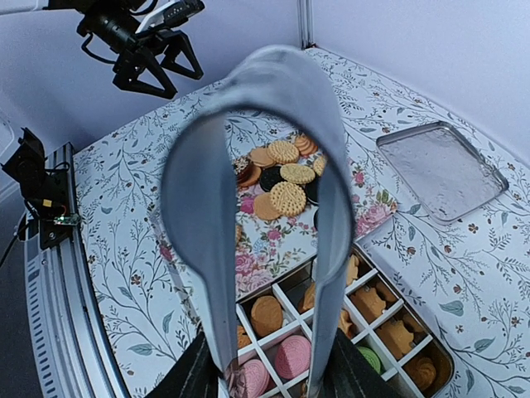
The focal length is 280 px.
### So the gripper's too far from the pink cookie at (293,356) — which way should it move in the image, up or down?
down

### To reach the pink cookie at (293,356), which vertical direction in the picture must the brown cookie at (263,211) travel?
down

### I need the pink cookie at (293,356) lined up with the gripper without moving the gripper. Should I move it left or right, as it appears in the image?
left

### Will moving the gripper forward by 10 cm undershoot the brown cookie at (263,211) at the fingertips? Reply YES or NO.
YES

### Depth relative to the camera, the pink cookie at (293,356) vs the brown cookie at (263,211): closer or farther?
closer

